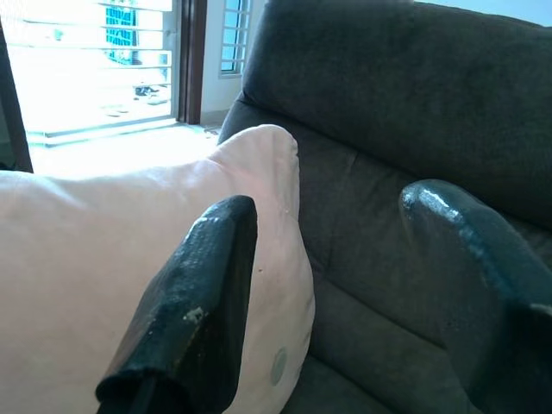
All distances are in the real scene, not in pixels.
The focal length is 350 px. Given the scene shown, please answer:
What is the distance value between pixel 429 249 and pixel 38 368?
235 millimetres

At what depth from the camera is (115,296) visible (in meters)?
0.240

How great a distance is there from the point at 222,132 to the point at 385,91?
28.9cm

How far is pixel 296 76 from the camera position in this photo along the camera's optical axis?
0.519 meters

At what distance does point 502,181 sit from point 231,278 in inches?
17.17

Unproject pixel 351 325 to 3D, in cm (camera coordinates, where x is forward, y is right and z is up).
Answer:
(48.9, 10.1, -17.1)

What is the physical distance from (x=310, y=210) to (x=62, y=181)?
331mm

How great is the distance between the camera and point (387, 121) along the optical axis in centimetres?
45.8

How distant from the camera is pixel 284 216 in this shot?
39.3 cm

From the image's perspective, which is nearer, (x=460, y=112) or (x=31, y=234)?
(x=31, y=234)

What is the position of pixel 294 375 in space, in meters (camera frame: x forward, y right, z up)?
(0.429, 0.019, -0.212)

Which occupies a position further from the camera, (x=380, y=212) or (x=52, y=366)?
(x=380, y=212)

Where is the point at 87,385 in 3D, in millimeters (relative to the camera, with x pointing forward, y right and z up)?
(222, -123, -116)

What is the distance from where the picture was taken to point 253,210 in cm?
9.5

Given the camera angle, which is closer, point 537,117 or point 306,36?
point 537,117

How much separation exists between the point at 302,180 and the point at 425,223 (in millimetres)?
439

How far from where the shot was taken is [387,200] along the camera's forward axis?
0.478 m

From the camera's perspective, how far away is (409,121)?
44.2 cm

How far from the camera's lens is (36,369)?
20.7cm

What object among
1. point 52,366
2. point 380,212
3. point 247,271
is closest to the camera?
point 247,271

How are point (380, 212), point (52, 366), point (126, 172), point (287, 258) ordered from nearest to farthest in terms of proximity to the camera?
point (52, 366), point (126, 172), point (287, 258), point (380, 212)

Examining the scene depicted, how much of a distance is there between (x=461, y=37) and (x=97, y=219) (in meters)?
0.430

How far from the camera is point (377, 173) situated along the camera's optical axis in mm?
490
